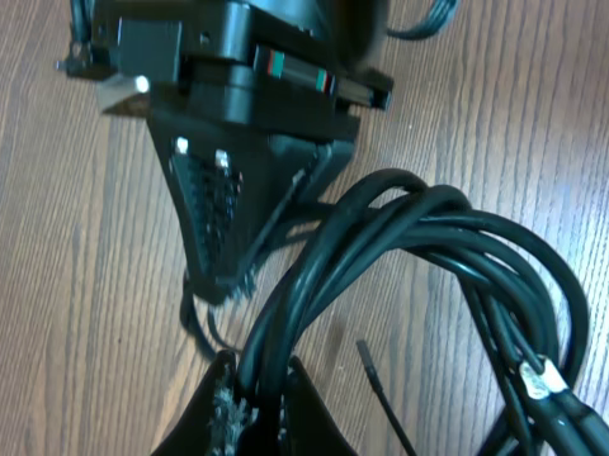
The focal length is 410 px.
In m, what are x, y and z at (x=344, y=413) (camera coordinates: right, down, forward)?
(0.030, 0.145, 0.324)

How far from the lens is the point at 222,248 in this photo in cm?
15.3

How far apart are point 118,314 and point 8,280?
0.377 feet

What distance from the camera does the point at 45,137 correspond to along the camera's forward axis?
0.357 metres

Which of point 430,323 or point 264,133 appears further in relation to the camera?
point 430,323

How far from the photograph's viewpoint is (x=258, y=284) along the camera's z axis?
1.092ft

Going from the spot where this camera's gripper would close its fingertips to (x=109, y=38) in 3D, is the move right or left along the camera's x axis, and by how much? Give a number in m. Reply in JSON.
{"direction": "left", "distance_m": 0.050}

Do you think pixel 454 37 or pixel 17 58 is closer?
pixel 454 37

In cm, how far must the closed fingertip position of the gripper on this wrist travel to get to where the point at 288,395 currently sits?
2.4

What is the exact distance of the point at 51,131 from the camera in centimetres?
35.7

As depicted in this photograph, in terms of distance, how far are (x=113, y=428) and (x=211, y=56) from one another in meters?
0.348

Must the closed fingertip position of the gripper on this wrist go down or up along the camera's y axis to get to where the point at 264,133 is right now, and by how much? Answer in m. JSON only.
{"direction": "up", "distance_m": 0.062}

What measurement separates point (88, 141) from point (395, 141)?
0.265 meters

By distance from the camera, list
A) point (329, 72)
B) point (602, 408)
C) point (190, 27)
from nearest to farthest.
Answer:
point (190, 27)
point (329, 72)
point (602, 408)

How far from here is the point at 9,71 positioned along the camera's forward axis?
1.192ft

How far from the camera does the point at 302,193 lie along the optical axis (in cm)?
14.7

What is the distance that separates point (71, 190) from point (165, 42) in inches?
11.68

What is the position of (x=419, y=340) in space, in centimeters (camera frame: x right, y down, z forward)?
(8.7, 8.6, 32.3)

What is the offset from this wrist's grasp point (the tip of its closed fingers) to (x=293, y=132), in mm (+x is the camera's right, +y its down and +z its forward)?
(6, -62, 29)

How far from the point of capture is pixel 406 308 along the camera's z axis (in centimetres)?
32.5

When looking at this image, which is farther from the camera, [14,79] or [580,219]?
[14,79]

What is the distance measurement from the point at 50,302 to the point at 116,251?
7.8cm

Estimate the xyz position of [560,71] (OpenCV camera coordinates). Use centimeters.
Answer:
(19.0, -11.7, 32.5)

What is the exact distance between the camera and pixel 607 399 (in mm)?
311

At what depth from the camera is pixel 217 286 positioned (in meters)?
0.160

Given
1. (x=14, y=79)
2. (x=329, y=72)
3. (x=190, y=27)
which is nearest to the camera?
(x=190, y=27)

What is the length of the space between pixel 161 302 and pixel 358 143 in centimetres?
20.9
